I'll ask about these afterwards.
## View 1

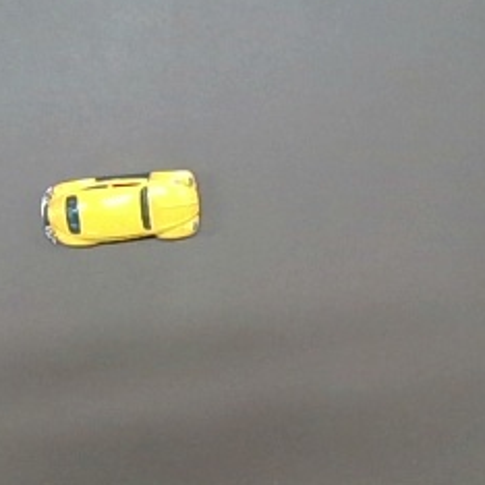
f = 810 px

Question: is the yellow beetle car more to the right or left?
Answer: left

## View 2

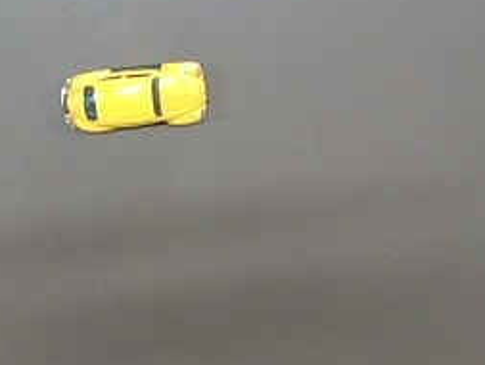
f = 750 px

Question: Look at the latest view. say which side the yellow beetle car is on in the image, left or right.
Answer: left

